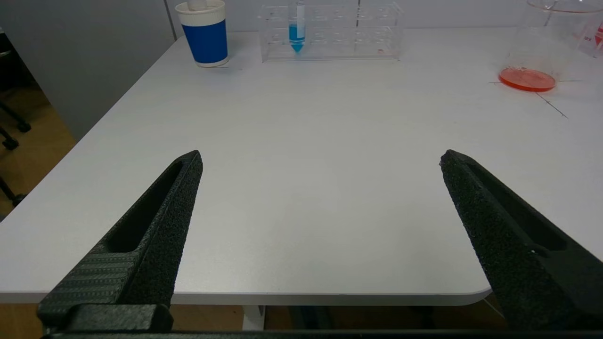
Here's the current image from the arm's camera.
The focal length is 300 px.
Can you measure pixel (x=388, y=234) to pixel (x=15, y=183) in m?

Just about 1.941 m.

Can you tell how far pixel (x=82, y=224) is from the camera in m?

Looks like 0.270 m.

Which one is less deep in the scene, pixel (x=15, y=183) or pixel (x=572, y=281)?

That would be pixel (x=572, y=281).

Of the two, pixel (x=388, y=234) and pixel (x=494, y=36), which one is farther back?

Pixel (x=494, y=36) sits farther back.

